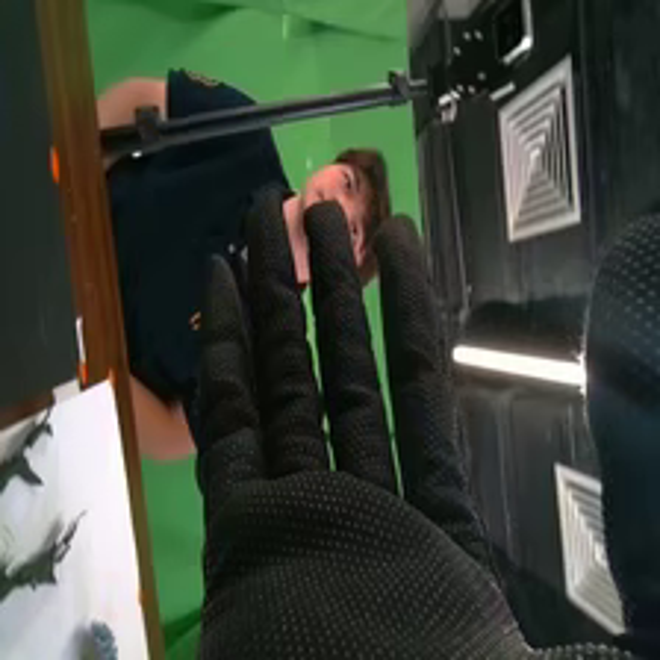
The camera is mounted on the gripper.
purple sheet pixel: Not found.
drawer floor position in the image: Not visible.
white sheet (x, y): (75, 508)
